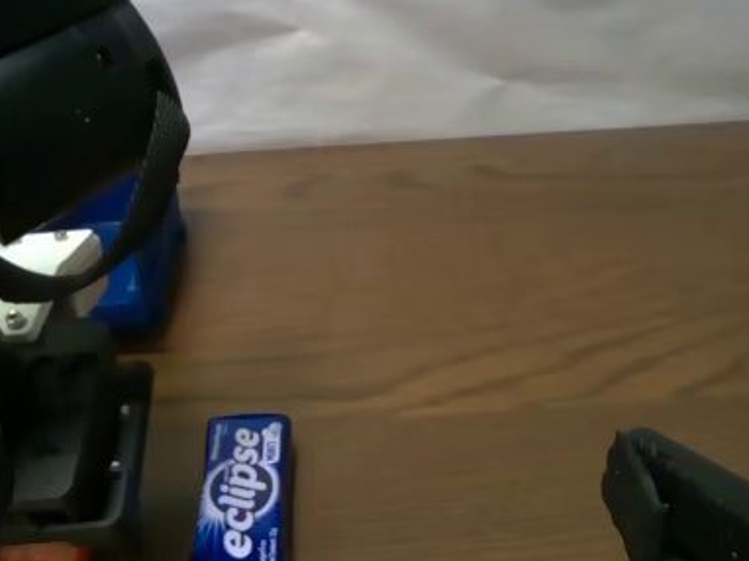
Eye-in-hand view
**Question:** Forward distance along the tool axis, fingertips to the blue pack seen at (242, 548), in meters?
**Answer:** Approximately 0.081 meters.

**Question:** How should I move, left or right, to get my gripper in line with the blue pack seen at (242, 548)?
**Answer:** Left, no doubt.

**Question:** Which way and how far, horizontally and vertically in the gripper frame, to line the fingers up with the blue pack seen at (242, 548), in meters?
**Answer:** Move 0.029 meters to the left and 0.144 meters down.

